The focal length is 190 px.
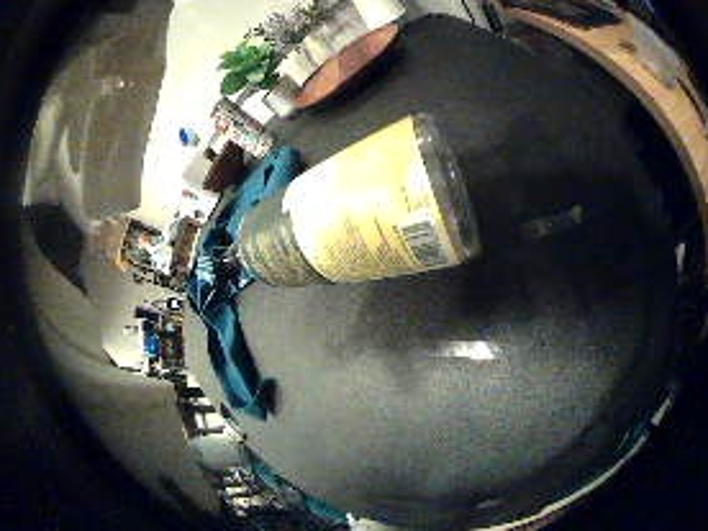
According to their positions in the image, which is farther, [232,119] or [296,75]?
[296,75]

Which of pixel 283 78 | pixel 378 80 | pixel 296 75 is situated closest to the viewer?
pixel 378 80

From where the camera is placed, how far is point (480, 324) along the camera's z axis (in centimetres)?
10.0

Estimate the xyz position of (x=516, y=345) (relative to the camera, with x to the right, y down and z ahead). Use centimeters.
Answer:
(8.8, 5.1, 8.4)

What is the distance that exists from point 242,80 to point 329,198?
0.507 m

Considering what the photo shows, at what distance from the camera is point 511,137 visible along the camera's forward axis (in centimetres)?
9.2

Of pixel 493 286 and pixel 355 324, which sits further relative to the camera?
pixel 355 324

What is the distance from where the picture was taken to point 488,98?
0.102 metres

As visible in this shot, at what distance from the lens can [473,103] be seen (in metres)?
0.112

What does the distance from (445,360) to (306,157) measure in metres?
0.311

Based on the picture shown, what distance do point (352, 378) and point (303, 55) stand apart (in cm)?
64.4

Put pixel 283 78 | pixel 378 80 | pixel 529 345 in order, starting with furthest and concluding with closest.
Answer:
pixel 283 78
pixel 378 80
pixel 529 345

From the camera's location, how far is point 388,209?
0.054m

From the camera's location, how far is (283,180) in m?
0.240

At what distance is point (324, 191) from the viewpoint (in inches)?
2.61

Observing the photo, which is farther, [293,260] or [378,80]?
[378,80]

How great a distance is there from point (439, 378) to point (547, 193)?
0.446 ft

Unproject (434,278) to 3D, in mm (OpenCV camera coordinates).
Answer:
(53, 10, 122)

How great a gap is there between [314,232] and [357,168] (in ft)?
0.101

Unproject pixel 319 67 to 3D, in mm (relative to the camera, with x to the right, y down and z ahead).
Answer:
(-102, -457, 297)

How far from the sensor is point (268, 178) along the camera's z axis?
1.070 ft

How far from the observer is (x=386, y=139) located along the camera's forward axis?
0.051 meters
